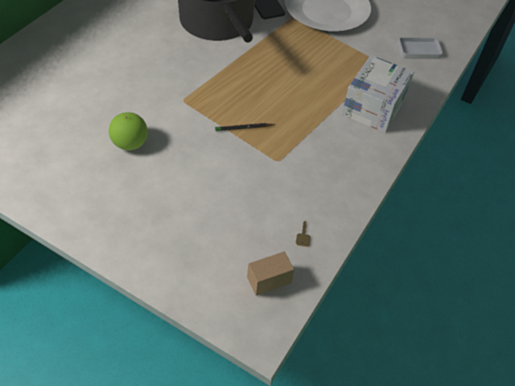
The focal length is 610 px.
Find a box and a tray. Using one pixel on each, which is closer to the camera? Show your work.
Box: at (269, 273), depth ≈ 108.9 cm
Tray: at (419, 47), depth ≈ 157.9 cm
Comparison: 108.9 < 157.9
Answer: box
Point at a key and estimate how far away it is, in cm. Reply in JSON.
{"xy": [303, 237], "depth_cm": 119.7}
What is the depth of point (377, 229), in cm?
210.1
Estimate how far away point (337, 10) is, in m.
1.65
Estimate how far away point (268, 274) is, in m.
1.09
